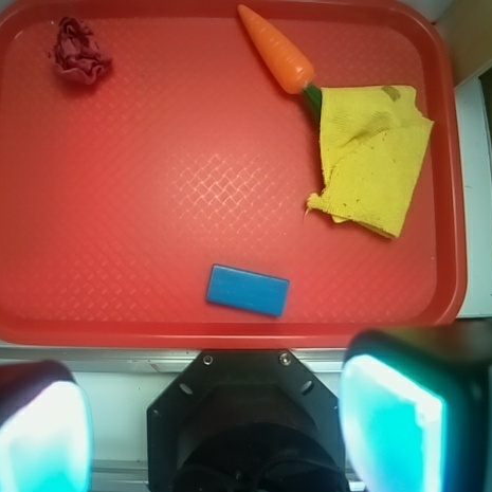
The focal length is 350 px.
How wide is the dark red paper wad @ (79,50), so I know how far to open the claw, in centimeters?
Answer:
approximately 3.7cm
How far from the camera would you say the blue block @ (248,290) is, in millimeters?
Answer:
approximately 278mm
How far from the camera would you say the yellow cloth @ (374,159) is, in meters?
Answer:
approximately 0.280m
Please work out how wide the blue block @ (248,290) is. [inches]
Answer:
approximately 1.2in
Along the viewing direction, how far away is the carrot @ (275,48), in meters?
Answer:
approximately 0.280m
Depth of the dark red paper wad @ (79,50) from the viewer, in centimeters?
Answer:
approximately 26.5cm
